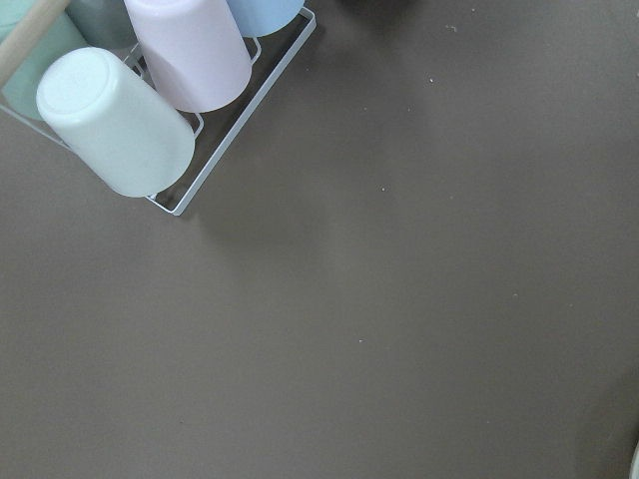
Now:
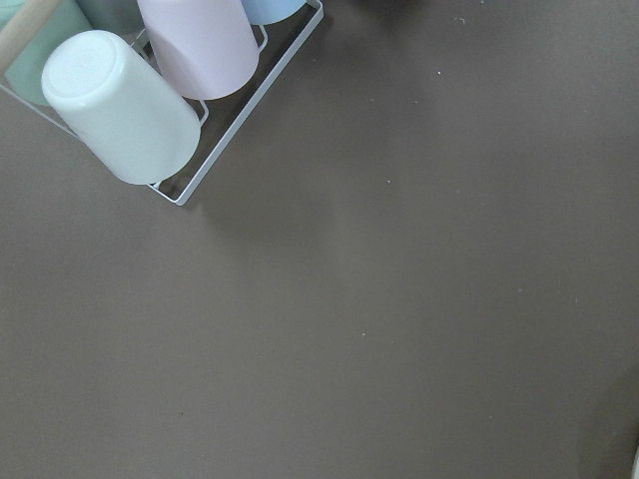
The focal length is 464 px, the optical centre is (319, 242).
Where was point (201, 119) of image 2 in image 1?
[195, 130]
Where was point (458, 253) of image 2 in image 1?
[453, 259]
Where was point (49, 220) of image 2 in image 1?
[47, 232]
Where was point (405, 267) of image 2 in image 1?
[401, 274]
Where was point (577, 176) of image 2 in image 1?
[570, 180]
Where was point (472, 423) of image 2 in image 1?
[470, 428]
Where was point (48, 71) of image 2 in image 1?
[43, 88]
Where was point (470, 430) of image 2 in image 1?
[468, 435]
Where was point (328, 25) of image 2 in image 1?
[321, 35]
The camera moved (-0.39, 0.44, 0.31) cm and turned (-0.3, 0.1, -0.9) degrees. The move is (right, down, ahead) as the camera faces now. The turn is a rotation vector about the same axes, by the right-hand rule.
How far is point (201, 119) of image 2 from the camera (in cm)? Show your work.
Same point in image 1: (195, 130)
Lens distortion: small
Without the rotation = (195, 130) rotated by (0.3, -0.1, 0.9) degrees = (196, 125)
Disparity in y = 125 − 119 = 6 px, too small to triangulate
Depth ≈ 38.5 cm
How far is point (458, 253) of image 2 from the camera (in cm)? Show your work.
Same point in image 1: (453, 259)
Lens distortion: small
Without the rotation = (453, 259) rotated by (0.3, -0.1, 0.9) degrees = (452, 259)
Disparity in x = 452 − 458 = -6 px, too small to triangulate
Depth ≈ 35.5 cm
